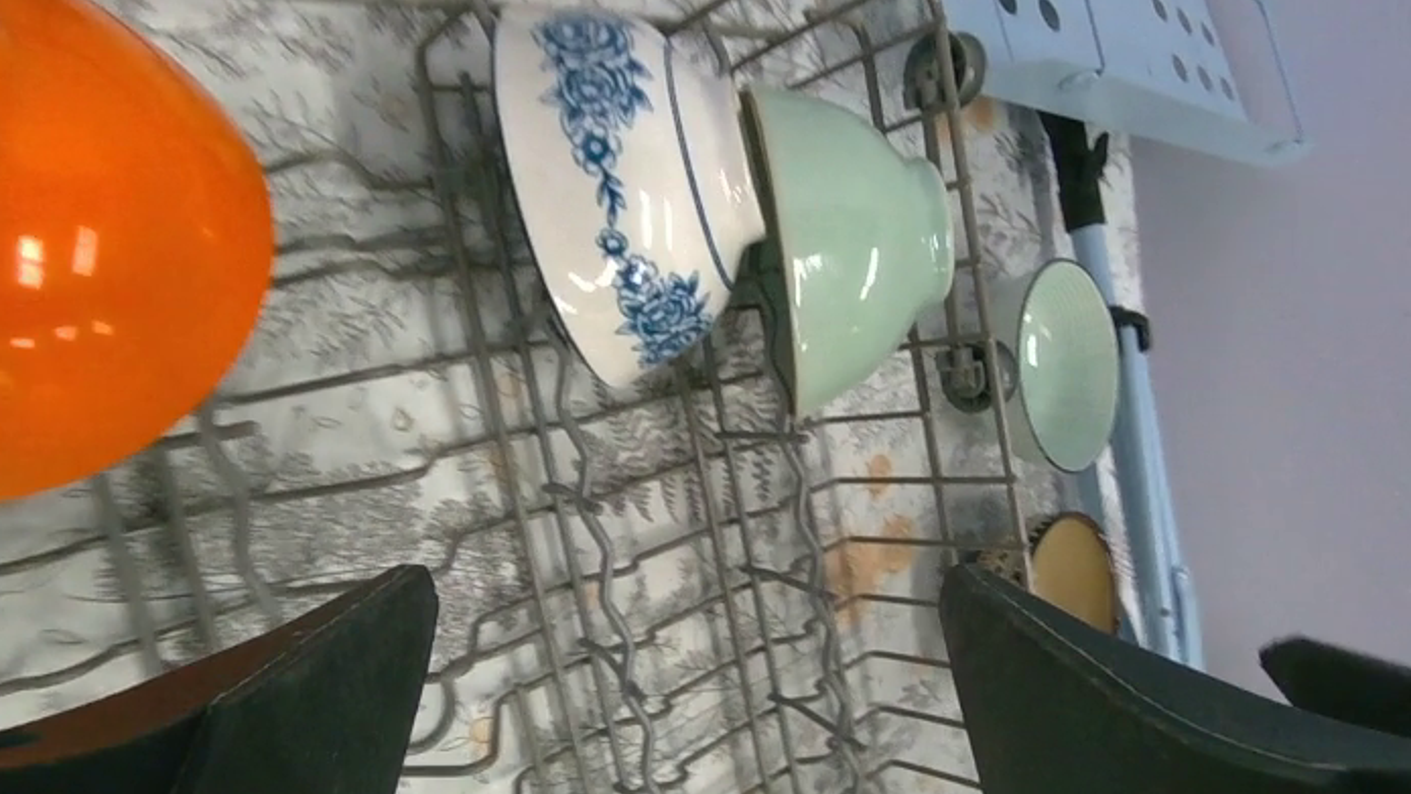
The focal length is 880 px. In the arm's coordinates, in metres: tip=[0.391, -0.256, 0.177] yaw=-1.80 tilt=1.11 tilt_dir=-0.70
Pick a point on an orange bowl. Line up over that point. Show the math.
Orange bowl: at (23, 252)
Where the gripper would land: (344, 543)
Error right in the image ≈ -0.087 m
Error up in the image ≈ 0.057 m
Image right, in the arm's axes = (cos(yaw), sin(yaw)) = (cos(-1.80), sin(-1.80)) = (-0.227, -0.974)
Image up, in the arm's axes = (-sin(yaw), cos(yaw)) = (0.974, -0.227)
Move = error right × image right + error up × image up = -0.087 × (-0.227, -0.974) + 0.057 × (0.974, -0.227) = (0.075, 0.072) m
New position = tip + move = (0.391, -0.256) + (0.075, 0.072) = (0.466, -0.184) m
Length of the move = √(0.075² + 0.072²) = 0.104 m
Already lined up (within 0.02 m)? 0.104 ≥ 0.02, so no
